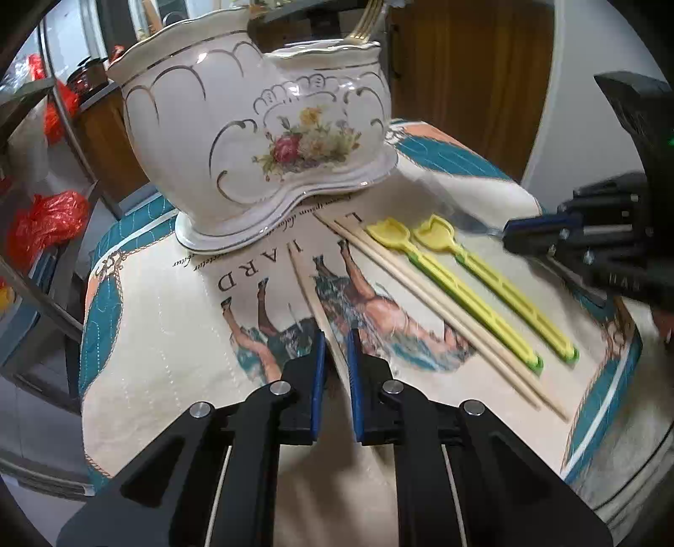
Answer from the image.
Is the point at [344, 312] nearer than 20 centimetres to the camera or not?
yes
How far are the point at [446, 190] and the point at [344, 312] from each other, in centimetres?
approximately 14.0 centimetres
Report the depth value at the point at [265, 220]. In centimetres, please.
approximately 15.9 centimetres
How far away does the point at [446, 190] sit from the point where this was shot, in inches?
approximately 7.7 inches
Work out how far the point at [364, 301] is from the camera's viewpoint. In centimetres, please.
approximately 14.3 centimetres
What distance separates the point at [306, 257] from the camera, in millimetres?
approximately 166 millimetres
